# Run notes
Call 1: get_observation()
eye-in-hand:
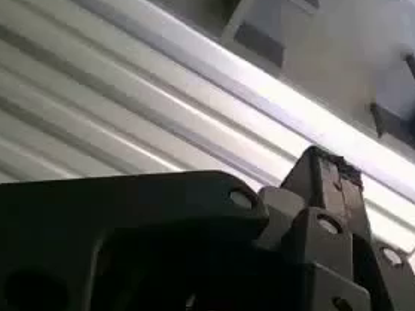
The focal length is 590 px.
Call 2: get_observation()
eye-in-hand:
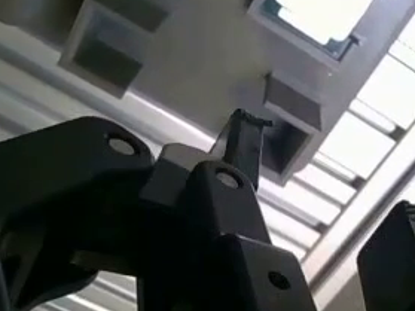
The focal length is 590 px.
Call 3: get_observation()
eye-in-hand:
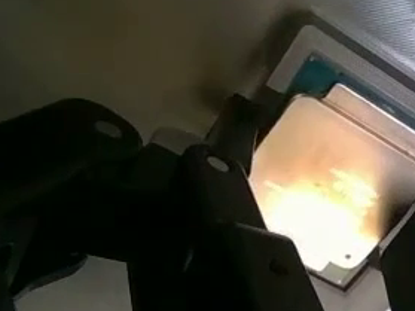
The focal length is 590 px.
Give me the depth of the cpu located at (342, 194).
Approximately 0.147 meters.
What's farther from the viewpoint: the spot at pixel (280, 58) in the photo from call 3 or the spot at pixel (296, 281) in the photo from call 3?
The spot at pixel (280, 58) in the photo from call 3.
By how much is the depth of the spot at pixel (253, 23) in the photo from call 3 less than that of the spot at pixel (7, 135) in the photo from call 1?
0.225 meters.
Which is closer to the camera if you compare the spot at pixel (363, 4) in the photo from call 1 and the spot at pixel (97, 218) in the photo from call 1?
The spot at pixel (97, 218) in the photo from call 1.
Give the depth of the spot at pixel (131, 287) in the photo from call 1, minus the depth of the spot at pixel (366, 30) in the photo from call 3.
-0.044 meters.
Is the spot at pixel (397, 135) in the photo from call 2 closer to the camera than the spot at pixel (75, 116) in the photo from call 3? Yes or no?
No.
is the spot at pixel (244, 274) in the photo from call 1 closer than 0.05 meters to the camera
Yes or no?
No.
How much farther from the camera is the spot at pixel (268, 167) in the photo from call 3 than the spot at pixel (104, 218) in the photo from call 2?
0.043 meters.
